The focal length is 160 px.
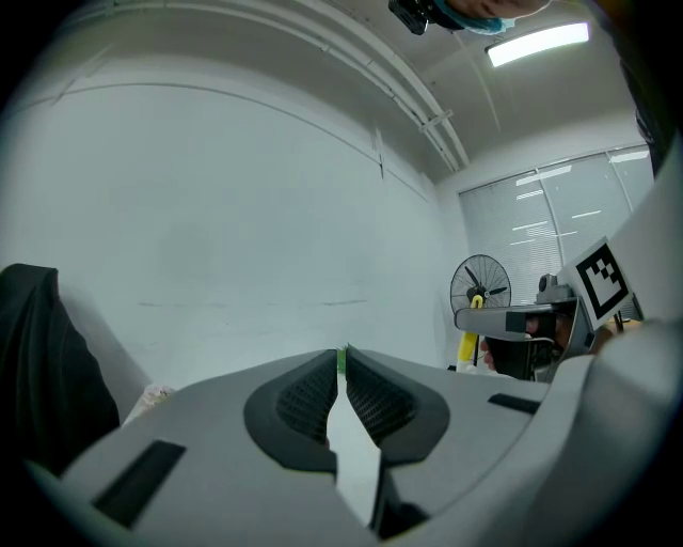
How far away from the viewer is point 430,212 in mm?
1776

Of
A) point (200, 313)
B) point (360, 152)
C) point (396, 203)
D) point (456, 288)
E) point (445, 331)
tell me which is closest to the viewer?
point (200, 313)

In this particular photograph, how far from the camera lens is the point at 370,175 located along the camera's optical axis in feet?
3.665

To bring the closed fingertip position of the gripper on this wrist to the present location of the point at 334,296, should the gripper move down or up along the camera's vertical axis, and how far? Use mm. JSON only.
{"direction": "down", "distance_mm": 69}

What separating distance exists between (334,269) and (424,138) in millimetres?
3136

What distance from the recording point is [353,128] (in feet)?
3.697

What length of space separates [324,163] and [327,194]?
0.219m

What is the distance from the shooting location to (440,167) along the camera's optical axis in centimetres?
202.2

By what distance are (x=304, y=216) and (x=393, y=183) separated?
39.35 inches

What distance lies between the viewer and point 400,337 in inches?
44.04

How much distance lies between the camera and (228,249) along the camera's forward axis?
53.7 cm

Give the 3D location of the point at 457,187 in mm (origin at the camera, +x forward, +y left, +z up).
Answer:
(1846, -1635, 1204)

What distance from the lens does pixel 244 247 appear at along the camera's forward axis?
575 mm

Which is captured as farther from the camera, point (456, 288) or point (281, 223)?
point (456, 288)

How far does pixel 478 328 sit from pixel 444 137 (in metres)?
2.318

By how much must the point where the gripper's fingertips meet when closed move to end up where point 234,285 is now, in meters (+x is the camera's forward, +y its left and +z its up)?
(0.429, 0.411, 0.003)

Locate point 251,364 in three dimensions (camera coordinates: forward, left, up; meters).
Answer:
(0.532, 0.354, -0.362)

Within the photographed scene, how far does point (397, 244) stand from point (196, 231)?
1222 mm

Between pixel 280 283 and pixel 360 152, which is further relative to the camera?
pixel 360 152

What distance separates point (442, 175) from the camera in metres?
2.007

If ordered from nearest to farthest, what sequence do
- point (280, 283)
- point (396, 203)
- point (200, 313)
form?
point (200, 313) < point (280, 283) < point (396, 203)

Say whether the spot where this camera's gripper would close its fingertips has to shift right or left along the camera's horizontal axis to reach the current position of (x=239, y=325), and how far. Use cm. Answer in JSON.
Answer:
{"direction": "left", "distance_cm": 39.3}

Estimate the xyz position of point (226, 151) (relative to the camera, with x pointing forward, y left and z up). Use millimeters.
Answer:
(527, 513, 542)

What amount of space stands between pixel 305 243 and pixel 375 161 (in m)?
1.011

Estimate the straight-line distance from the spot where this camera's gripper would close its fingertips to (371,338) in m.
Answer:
0.914

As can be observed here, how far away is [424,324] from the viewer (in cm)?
136.4

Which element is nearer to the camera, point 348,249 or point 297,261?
point 297,261
